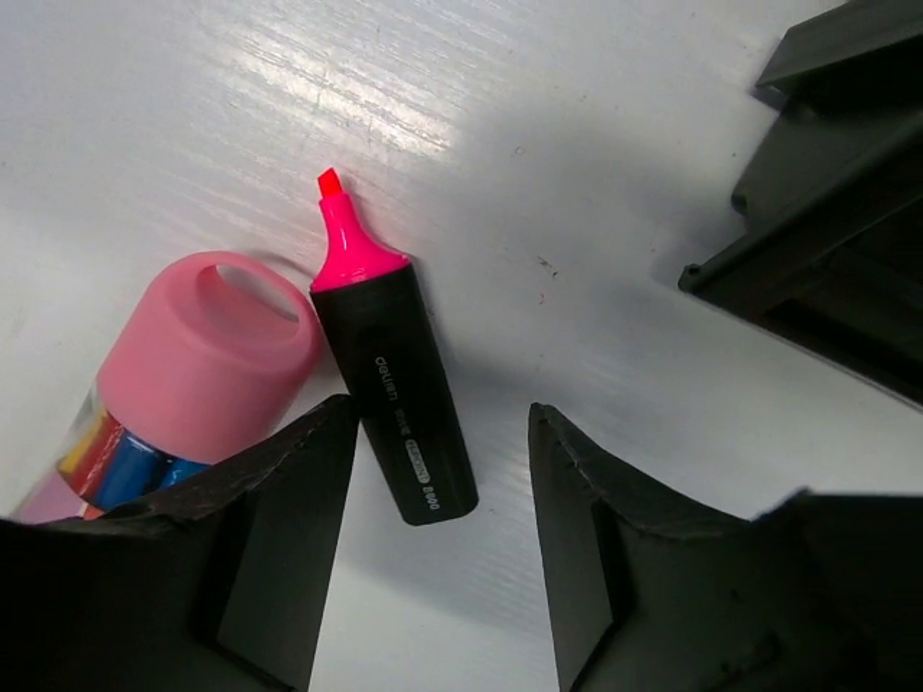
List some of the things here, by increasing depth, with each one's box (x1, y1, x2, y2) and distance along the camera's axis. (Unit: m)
- black plastic object: [679, 0, 923, 402], 0.100 m
- pink capped bottle: [14, 251, 319, 523], 0.123 m
- black plastic object: [312, 265, 477, 525], 0.139 m

